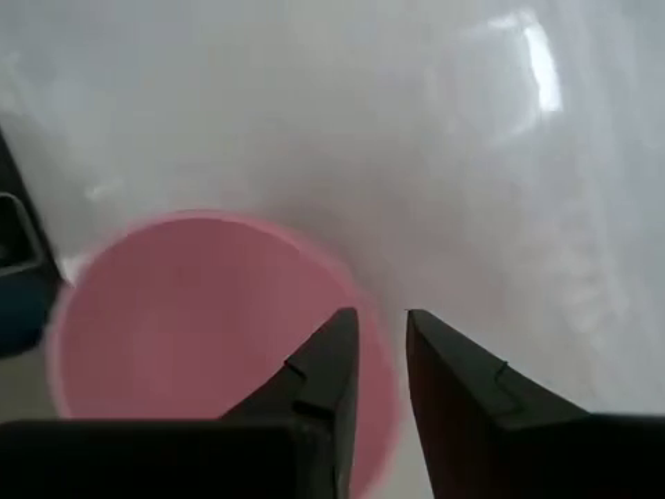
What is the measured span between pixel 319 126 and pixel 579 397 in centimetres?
17.0

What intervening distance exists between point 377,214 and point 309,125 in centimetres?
5.0

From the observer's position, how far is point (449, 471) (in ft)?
0.24

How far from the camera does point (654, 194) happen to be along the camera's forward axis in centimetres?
18.5

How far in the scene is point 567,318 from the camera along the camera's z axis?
19.7cm

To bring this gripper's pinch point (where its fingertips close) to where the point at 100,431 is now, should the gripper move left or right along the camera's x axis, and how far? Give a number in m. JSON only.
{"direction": "left", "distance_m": 0.030}

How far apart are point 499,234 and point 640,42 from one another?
0.09 metres

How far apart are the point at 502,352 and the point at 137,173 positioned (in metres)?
0.19

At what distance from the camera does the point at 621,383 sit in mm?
197

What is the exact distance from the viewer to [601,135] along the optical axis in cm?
18.5

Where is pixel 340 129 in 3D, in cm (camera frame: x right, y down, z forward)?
(0.3, -5.4, 20.1)

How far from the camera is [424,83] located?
0.19m

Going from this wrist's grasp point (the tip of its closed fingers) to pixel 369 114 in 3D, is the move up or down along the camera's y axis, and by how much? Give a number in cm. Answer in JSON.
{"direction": "up", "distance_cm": 7.9}

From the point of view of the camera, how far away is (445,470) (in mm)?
76

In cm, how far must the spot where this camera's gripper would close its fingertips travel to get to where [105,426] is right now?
7.9

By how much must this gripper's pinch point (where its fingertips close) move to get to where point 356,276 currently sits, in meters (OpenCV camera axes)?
(0.000, -0.007, 0.099)

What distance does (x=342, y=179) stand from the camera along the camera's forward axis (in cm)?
20.4

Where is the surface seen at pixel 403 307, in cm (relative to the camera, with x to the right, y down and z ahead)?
(3.3, 2.7, 20.7)

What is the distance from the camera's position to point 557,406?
0.06 metres

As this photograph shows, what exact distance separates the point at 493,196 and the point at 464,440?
148mm

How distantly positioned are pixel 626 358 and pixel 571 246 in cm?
5.6

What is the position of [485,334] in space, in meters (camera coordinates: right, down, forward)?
(0.070, 0.039, 0.203)
